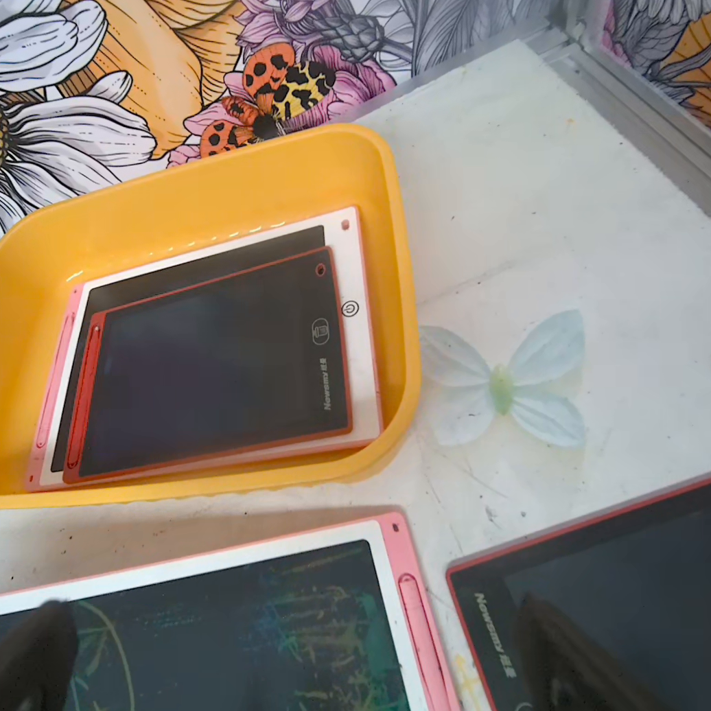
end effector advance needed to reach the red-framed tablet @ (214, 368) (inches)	10
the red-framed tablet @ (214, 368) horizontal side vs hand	left
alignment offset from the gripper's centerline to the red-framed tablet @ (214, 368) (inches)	left by 3; down by 3
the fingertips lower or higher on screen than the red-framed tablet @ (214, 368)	lower
